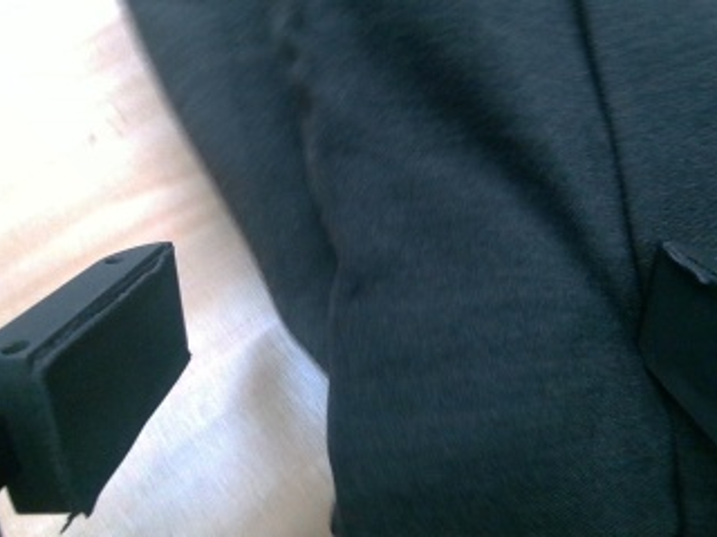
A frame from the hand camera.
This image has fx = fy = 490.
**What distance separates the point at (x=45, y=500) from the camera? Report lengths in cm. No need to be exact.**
6

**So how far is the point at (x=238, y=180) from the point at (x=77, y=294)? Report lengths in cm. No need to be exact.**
6

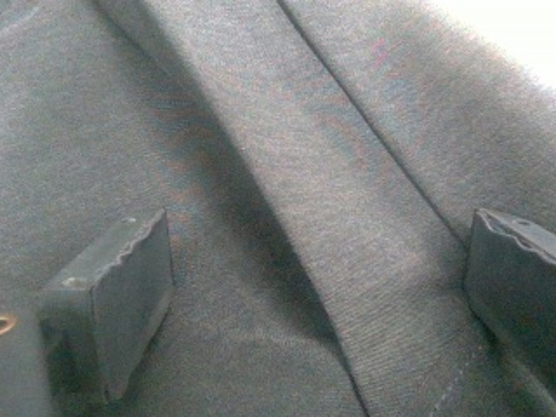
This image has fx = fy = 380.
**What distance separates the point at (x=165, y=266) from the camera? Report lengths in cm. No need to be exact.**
9

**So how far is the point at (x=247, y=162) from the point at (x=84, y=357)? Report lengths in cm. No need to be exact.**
7

